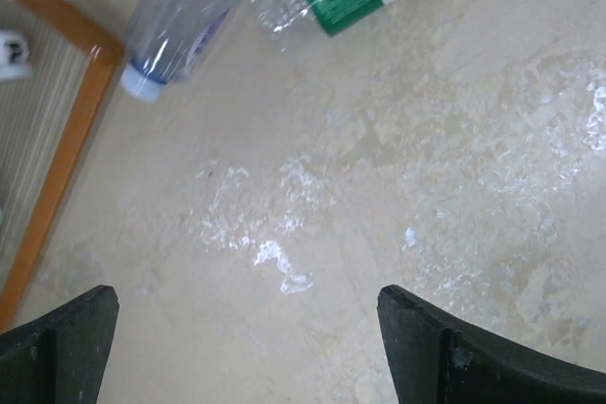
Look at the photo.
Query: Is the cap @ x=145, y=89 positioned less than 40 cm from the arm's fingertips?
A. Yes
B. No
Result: A
